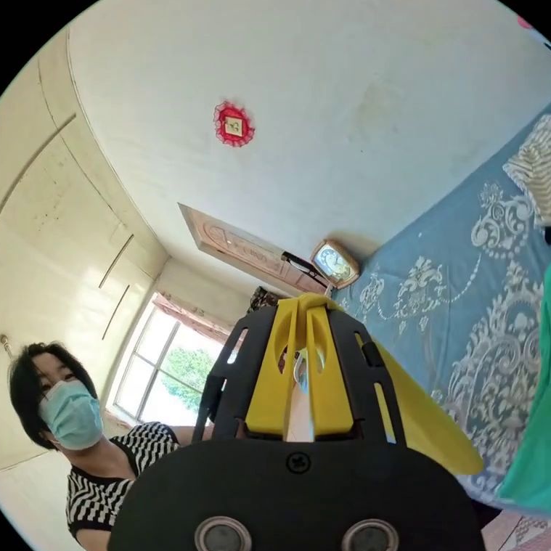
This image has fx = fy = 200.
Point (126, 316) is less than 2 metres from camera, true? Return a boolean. False
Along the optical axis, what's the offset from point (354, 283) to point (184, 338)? 2.51 metres more distance.
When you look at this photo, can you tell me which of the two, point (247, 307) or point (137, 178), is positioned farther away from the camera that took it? Point (247, 307) is the more distant one.
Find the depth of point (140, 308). I'd estimate 3.95 metres.
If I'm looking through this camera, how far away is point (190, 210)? I'd say 2.34 metres.
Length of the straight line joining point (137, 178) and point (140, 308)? I get 2.98 metres.
